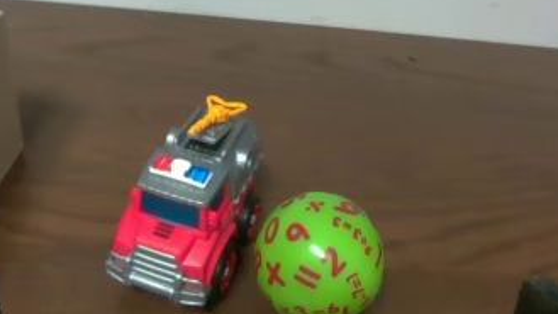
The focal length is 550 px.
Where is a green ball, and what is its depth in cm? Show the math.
Pixel: (318, 241)
Edges: (255, 258), (384, 258)
Size in pixels = 384 - 255 = 129 px
Actual size ≈ 6.2 cm
Depth = focal length × actual size / size in pixels = 550 × 6.2 / 129 = 26.4 cm
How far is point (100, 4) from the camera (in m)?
0.604
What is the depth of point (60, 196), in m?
0.345
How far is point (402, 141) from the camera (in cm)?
43.2
